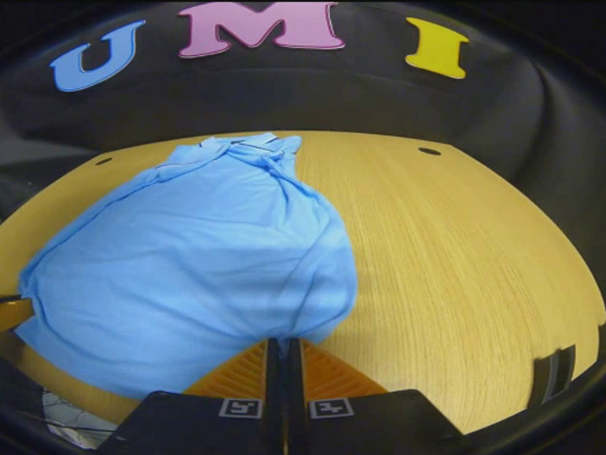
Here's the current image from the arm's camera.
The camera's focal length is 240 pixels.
- What's the camera depth reading for point (x=343, y=257)? I need it in mm.
= 211
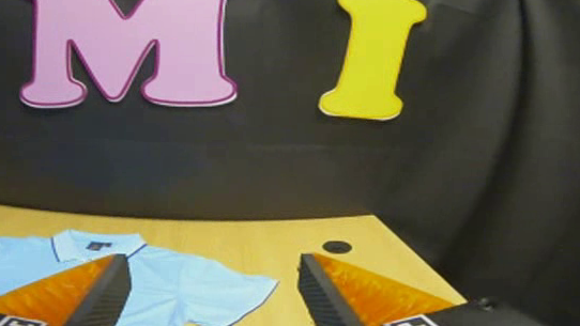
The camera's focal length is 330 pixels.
- What's the camera depth reading for point (x=438, y=89)? I need it in mm.
= 626
